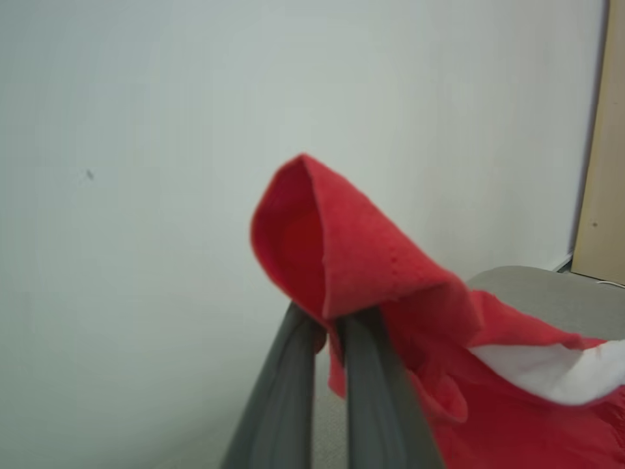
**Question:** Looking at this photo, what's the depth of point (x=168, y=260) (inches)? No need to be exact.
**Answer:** Approximately 15 in

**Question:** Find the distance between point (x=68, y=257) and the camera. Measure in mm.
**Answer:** Approximately 317 mm

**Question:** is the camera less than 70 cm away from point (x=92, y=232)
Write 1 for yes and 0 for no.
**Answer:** 1

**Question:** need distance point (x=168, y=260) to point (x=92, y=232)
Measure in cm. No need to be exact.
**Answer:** Approximately 8 cm

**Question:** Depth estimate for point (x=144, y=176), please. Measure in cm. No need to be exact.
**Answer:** Approximately 35 cm

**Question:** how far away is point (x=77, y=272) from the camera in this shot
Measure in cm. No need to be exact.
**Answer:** Approximately 32 cm

